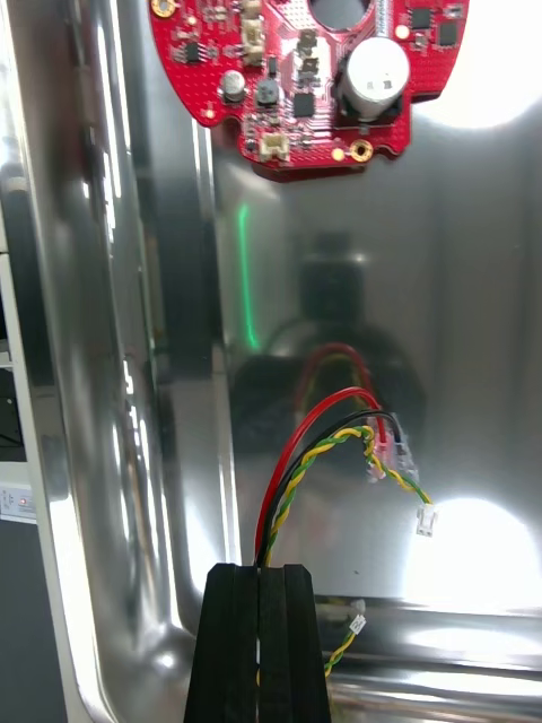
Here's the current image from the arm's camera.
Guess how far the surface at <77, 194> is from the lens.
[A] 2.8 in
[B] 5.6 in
[B]
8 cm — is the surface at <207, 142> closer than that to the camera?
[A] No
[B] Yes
[A]
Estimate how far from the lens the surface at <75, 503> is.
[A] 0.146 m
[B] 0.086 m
[A]
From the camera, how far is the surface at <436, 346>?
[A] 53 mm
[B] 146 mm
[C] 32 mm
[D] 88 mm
[B]
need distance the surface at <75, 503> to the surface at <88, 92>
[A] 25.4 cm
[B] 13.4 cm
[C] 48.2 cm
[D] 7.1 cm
[B]
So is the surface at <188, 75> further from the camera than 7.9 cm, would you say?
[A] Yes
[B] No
[A]
